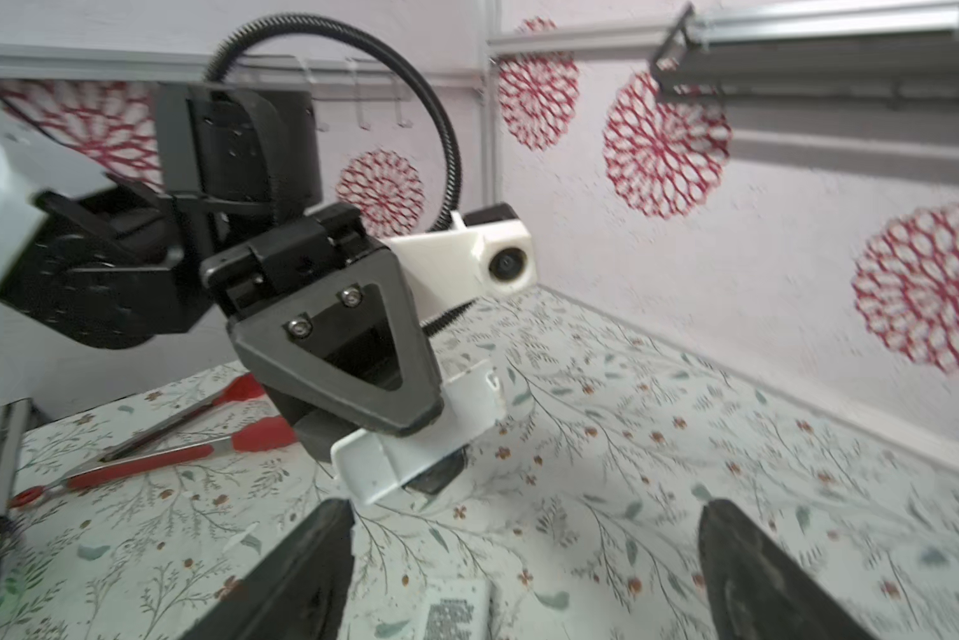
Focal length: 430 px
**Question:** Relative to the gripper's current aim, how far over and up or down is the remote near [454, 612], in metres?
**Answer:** 0.05 left, 0.25 down

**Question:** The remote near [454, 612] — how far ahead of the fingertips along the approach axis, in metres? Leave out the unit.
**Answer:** 0.11

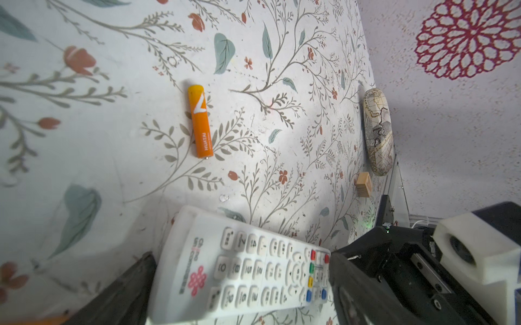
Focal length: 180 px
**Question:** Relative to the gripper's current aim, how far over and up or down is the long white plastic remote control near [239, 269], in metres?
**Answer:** 0.00 left, 0.02 down

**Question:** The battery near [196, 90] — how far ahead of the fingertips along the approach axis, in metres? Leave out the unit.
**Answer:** 0.06

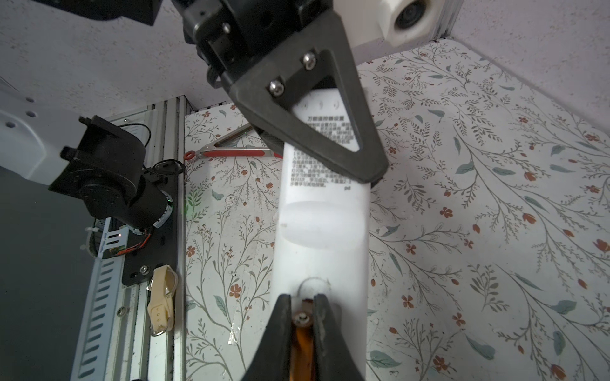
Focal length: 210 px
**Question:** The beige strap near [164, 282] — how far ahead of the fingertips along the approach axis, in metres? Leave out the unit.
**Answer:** 0.13

